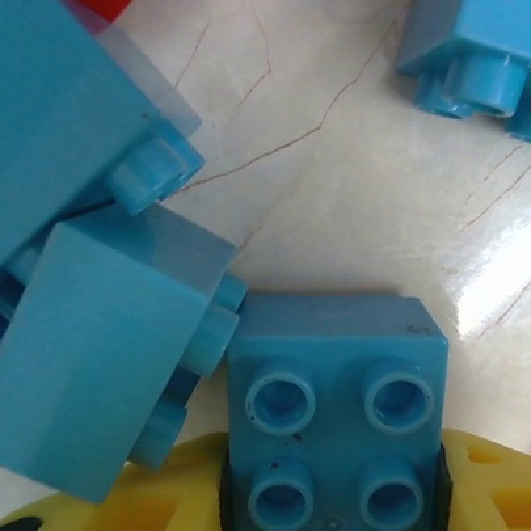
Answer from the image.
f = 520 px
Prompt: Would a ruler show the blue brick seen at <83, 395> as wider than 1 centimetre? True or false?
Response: True.

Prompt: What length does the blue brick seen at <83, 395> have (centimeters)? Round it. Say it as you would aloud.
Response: Four centimetres.

